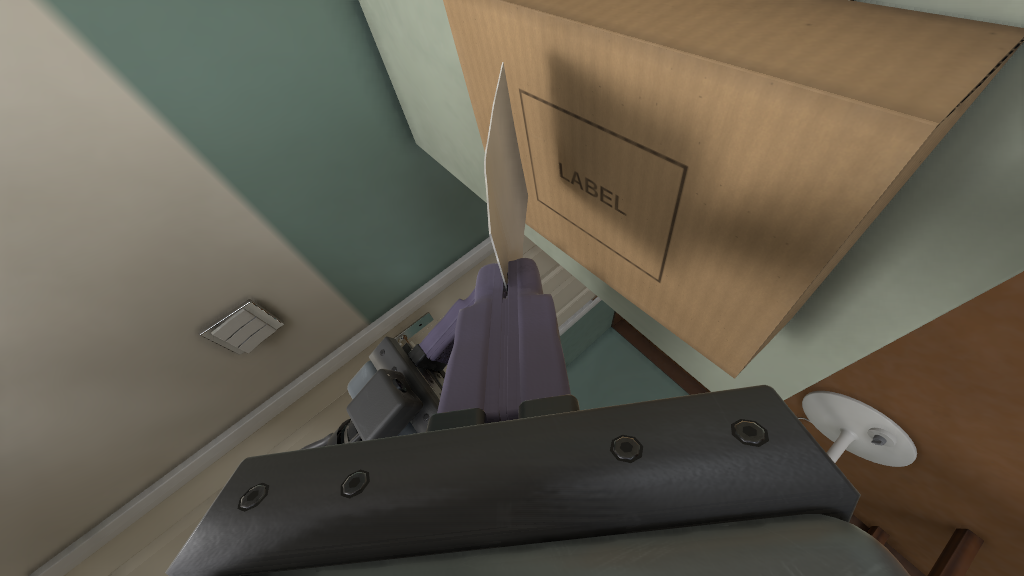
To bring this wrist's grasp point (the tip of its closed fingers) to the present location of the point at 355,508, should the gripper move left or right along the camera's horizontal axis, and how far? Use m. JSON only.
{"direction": "left", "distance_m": 0.024}

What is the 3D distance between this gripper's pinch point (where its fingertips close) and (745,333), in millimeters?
122

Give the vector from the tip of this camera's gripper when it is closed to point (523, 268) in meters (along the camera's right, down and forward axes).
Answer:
(0.004, -0.008, -0.017)

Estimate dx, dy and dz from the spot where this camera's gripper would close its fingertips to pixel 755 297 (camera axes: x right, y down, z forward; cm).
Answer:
(10.7, 0.3, 1.6)

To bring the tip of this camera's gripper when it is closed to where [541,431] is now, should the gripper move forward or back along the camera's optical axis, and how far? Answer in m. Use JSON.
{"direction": "back", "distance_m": 0.090}

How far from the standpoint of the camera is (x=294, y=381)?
0.794 m

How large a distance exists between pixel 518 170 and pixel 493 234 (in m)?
0.095

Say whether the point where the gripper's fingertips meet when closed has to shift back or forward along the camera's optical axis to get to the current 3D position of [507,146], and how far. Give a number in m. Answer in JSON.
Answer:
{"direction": "forward", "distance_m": 0.019}

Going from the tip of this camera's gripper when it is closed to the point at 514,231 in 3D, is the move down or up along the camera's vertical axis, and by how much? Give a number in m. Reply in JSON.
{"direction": "up", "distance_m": 0.028}

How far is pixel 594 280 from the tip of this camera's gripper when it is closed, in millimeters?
280

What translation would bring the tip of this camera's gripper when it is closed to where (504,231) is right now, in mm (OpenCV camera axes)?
(-4, -25, 4)

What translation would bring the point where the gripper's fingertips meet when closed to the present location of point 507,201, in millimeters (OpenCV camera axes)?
(-2, -39, 14)

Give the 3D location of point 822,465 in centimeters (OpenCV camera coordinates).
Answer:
(4.0, 2.3, 5.0)

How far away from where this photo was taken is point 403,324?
36.48 inches

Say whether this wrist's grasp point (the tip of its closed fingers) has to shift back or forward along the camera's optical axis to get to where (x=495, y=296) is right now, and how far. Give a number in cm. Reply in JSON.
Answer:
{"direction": "back", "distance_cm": 2.9}

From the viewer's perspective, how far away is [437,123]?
49.1 cm

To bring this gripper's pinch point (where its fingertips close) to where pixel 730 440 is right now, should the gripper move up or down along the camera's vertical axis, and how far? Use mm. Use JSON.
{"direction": "down", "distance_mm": 21}

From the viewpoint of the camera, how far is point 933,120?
3.58 inches

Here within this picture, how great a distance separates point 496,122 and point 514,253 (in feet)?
0.187

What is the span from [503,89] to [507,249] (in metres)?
0.070
